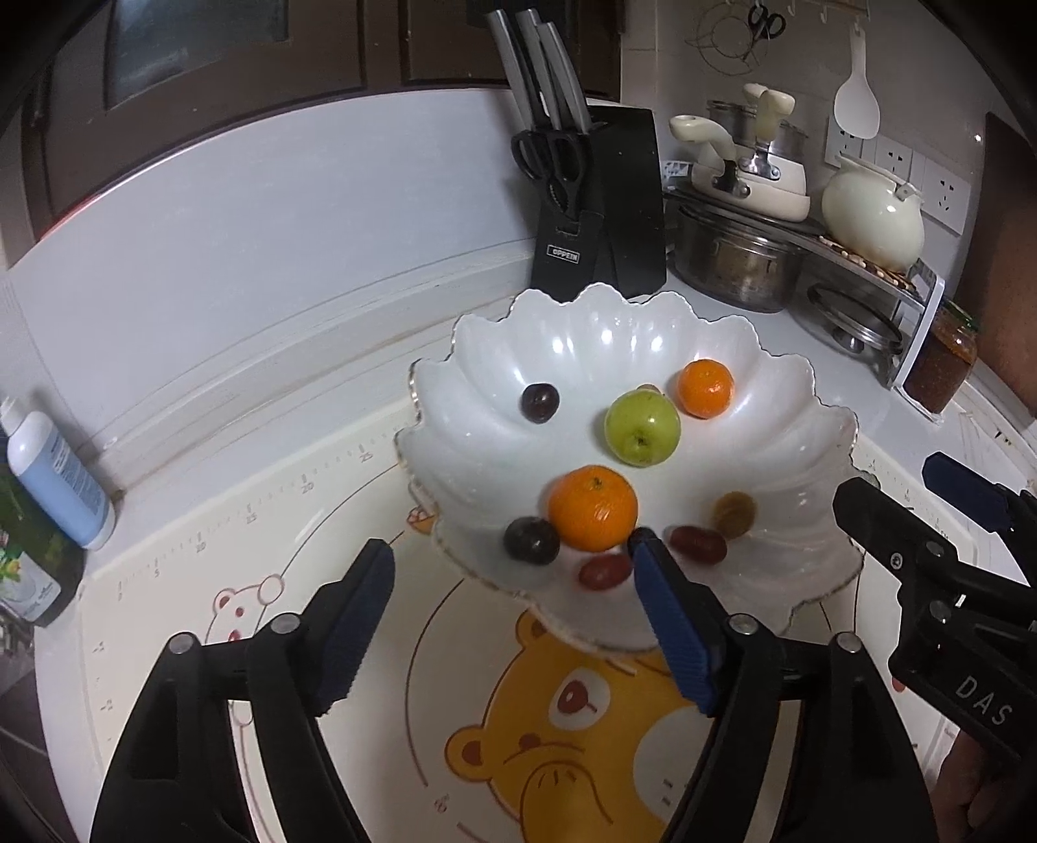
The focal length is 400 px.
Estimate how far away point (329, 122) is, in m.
0.224
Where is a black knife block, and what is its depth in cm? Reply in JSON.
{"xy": [617, 244], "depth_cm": 35.7}
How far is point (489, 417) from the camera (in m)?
0.270
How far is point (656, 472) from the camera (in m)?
0.253
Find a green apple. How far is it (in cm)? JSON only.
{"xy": [642, 419], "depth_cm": 22.7}
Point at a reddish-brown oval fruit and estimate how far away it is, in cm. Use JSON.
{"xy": [704, 545], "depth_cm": 19.3}
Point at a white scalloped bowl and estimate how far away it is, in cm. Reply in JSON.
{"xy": [484, 466], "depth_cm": 24.4}
